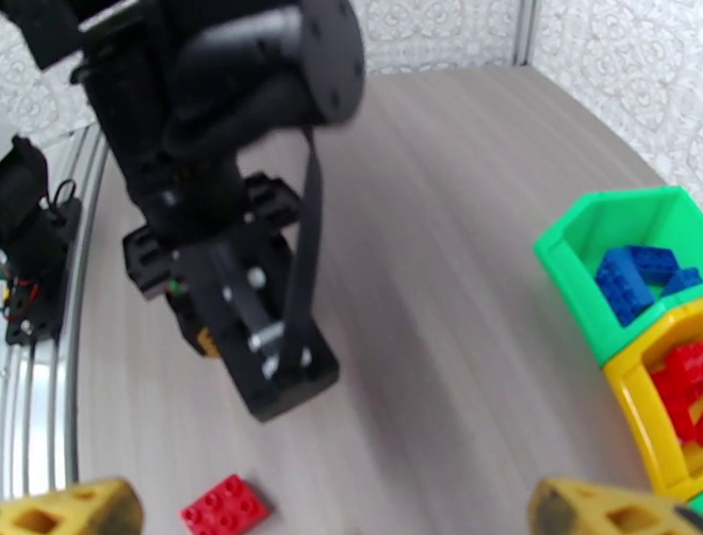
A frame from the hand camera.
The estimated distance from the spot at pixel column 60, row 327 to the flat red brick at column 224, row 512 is 23.6 cm.
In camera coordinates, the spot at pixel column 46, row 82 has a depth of 52.2 cm.
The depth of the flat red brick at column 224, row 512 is 22.7 cm.
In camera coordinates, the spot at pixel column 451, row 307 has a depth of 34.6 cm.
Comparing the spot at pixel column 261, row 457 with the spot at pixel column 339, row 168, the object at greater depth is the spot at pixel column 339, row 168.
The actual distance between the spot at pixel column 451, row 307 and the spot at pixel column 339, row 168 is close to 20.2 cm.
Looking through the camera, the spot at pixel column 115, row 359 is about 31.7 cm away.
